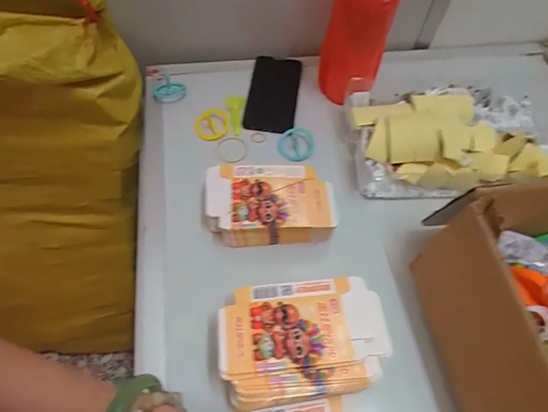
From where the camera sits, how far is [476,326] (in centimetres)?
35.0

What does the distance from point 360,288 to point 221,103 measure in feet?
1.136

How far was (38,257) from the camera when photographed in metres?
0.733

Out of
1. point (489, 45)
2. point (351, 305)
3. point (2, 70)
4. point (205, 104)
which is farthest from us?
point (489, 45)

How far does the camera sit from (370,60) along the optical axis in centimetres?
54.1

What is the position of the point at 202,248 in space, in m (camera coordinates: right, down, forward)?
(-0.123, 0.073, 0.684)

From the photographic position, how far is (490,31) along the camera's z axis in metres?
0.663

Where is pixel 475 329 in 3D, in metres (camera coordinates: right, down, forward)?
(0.178, 0.109, 0.351)

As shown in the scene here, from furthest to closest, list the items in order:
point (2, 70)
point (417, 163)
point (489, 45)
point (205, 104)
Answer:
point (489, 45) → point (205, 104) → point (417, 163) → point (2, 70)

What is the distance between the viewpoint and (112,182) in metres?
0.617

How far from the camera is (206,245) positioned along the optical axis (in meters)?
0.682

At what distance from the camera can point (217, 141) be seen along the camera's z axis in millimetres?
564

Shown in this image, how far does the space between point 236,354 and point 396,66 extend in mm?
514

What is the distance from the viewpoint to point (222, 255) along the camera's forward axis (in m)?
0.690

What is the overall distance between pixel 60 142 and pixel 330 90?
0.408m

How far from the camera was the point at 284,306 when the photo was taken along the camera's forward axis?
0.385 meters

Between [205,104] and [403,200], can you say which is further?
[205,104]

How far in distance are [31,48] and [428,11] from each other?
23.07 inches

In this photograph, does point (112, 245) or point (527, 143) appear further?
point (112, 245)

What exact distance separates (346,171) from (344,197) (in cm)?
3.7

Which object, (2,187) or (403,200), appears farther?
(2,187)

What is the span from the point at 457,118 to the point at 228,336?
0.410 meters

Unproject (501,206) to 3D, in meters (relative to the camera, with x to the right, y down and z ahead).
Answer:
(0.219, 0.001, 0.382)
